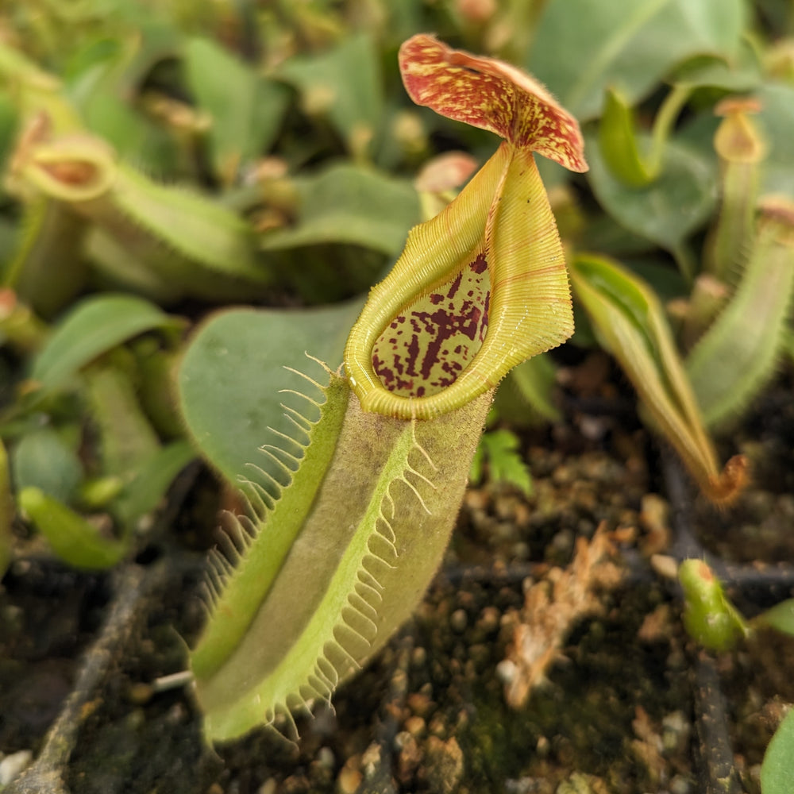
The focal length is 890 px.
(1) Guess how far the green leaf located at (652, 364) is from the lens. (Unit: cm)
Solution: 10.8 cm
